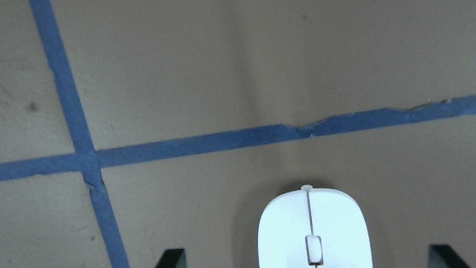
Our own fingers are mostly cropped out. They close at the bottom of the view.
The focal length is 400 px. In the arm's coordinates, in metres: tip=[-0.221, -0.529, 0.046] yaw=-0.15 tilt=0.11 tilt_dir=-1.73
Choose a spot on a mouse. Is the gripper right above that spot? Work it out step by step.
Mouse: pixel (316, 267)
Going straight down, the gripper lands at: (299, 212)
Gap right in the image ≈ 0.008 m
Gap up in the image ≈ -0.027 m
Image right, in the arm's axes = (cos(yaw), sin(yaw)) = (cos(-0.15), sin(-0.15)) = (0.989, -0.149)
Image up, in the arm's axes = (-sin(yaw), cos(yaw)) = (0.149, 0.989)
Move = gap right × image right + gap up × image up = 0.008 × (0.989, -0.149) + (-0.027) × (0.149, 0.989) = (0.004, -0.028) m
Goal = tip + move = (-0.221, -0.529) + (0.004, -0.028) = (-0.217, -0.557) m
Distance to move = √(0.004² + (-0.028)²) = 0.028 m
Lined up (within 0.02 m)? 0.028 ≥ 0.02, so no
